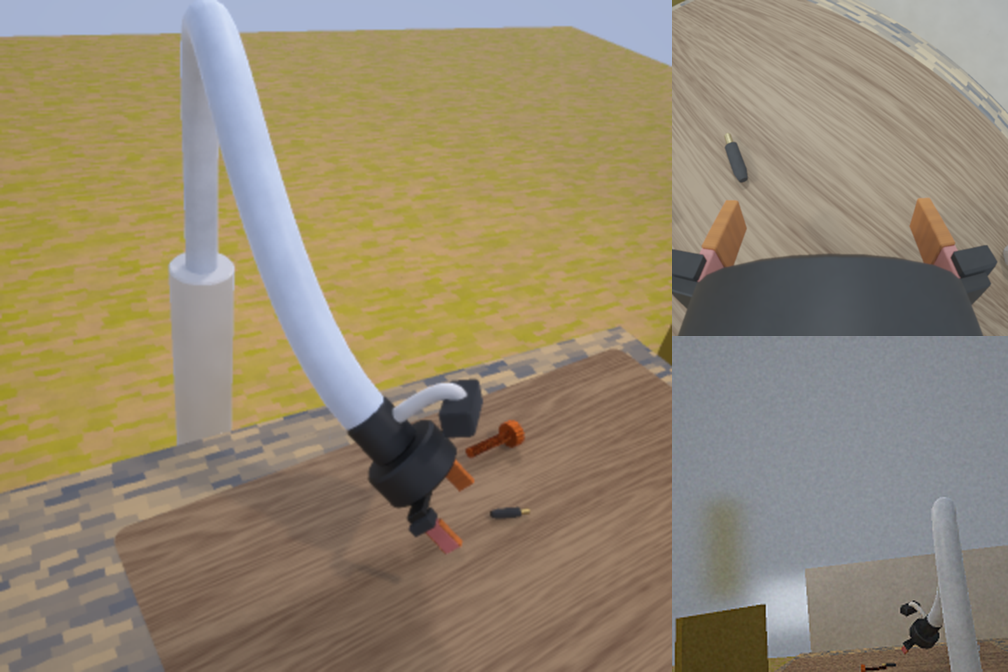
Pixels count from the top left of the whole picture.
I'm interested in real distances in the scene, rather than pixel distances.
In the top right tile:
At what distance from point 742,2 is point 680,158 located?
0.916 ft

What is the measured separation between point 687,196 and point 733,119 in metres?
0.072

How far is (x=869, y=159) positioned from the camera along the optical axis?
6.67 inches

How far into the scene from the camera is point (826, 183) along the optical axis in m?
0.154

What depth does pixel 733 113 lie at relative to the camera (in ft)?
0.534

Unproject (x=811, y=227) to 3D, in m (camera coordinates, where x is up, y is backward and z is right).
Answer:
(-0.040, -0.139, -0.019)

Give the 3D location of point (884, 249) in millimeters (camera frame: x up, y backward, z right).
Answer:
(-57, -142, 31)

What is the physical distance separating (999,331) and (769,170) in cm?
25.5

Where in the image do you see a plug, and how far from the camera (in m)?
(736, 159), 0.137 m

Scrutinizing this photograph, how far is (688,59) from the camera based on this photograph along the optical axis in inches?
7.08

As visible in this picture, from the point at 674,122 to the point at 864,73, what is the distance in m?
0.190

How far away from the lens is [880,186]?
0.531 feet

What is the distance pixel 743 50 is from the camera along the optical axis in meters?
0.198

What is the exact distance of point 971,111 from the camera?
230 mm

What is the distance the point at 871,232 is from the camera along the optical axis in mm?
146
